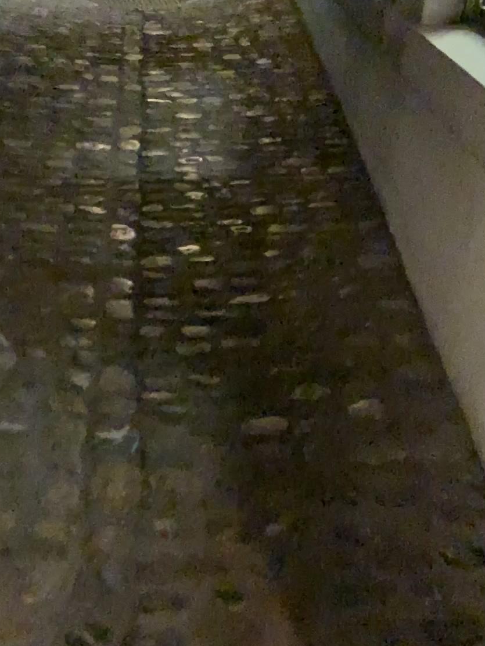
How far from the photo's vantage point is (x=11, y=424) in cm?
197

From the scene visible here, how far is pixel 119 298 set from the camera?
8.17 feet

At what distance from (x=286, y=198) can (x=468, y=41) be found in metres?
0.90

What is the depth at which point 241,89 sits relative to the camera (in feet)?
13.5

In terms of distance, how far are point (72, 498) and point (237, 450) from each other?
367 millimetres

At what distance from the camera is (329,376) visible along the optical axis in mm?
2178

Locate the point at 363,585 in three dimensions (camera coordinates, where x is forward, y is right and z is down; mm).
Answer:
(1620, 215, 463)

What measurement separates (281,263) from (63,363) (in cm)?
78

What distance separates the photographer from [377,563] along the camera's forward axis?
1663 millimetres

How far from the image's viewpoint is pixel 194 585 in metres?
1.61

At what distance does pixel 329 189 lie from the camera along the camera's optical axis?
3.15 metres

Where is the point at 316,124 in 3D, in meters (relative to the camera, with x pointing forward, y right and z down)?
(3.71, 0.28, -0.77)

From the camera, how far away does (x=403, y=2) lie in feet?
9.12

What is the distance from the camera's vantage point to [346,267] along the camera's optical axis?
2.67 metres

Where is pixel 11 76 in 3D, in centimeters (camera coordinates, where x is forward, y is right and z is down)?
(417, -103, -110)

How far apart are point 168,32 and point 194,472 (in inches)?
142
